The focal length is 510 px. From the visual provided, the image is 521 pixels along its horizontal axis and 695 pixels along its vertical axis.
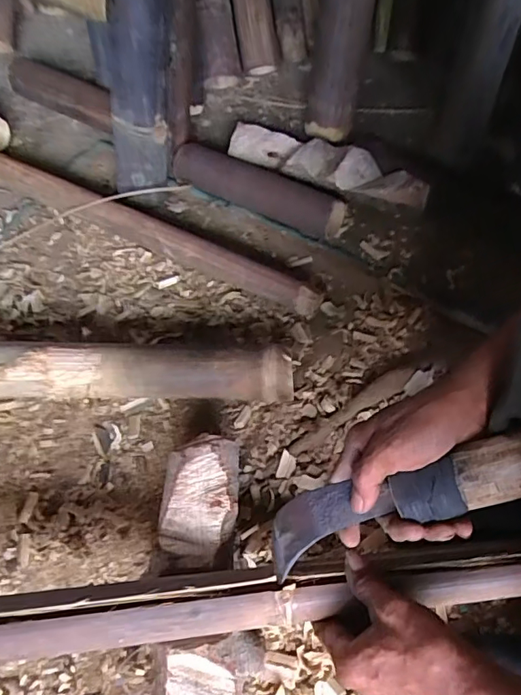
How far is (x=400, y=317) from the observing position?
633 mm

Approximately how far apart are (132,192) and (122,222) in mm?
48

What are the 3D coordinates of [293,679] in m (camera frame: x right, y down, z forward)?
(0.032, 0.314, 0.445)

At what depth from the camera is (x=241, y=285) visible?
26.53 inches

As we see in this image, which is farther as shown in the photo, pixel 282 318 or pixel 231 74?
pixel 231 74

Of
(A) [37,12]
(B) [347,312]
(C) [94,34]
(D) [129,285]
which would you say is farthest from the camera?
(A) [37,12]

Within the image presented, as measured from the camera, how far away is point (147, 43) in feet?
2.078

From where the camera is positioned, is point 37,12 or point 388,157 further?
point 37,12

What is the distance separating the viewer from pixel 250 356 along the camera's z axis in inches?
22.17

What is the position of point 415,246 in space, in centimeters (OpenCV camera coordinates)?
(21.9, -13.4, 70.1)

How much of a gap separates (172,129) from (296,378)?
0.405 metres

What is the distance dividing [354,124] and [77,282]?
0.481 m

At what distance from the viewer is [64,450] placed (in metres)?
0.591

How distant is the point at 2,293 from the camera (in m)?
0.713

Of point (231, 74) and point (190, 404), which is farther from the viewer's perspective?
point (231, 74)

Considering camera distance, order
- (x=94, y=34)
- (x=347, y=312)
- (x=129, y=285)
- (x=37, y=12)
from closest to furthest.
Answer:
(x=347, y=312)
(x=129, y=285)
(x=94, y=34)
(x=37, y=12)

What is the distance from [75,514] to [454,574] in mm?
392

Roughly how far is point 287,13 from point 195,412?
666 millimetres

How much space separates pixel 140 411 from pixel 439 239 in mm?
462

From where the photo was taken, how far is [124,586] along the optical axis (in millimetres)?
431

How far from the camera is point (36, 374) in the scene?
578 millimetres

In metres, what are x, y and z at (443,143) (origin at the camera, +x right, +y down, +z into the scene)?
(0.260, -0.277, 0.714)

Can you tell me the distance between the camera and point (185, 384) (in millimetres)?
566
